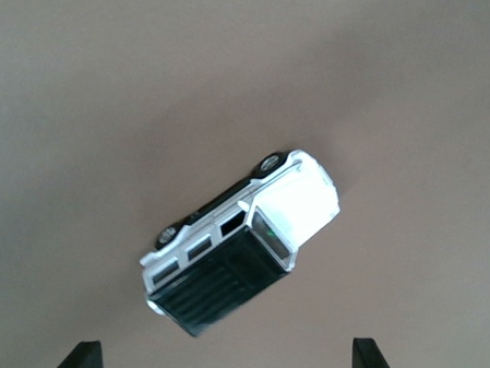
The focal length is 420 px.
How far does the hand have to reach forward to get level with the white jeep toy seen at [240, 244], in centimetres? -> About 7.3 centimetres along the axis.
